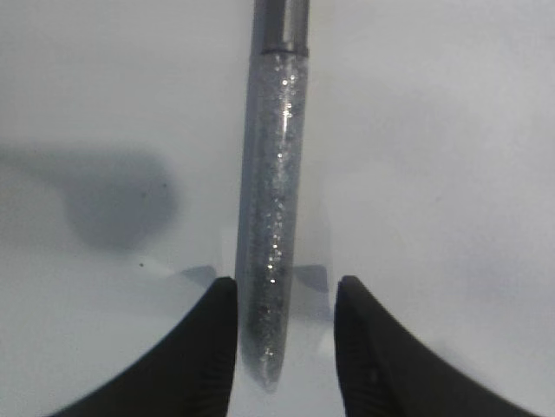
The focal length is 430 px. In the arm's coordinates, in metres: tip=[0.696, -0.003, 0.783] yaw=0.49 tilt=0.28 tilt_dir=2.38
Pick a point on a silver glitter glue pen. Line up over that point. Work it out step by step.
Silver glitter glue pen: at (276, 209)
Where the gripper would land: (288, 295)
Gap right in the picture ≈ -0.003 m
Gap up in the picture ≈ 0.026 m
Picture right, in the arm's axes = (cos(yaw), sin(yaw)) = (cos(0.49), sin(0.49)) = (0.882, 0.471)
Picture up, in the arm's axes = (-sin(yaw), cos(yaw)) = (-0.471, 0.882)
Move = gap right * picture right + gap up * picture up = -0.003 * (0.882, 0.471) + 0.026 * (-0.471, 0.882) = (-0.015, 0.022) m
Target = tip + move = (0.696, -0.003) + (-0.015, 0.022) = (0.681, 0.019) m
Distance to move = sqrt((-0.015)^2 + 0.022^2) = 0.027 m
Lined up before the move (within 0.02 m)? 0.027 >= 0.02, so no
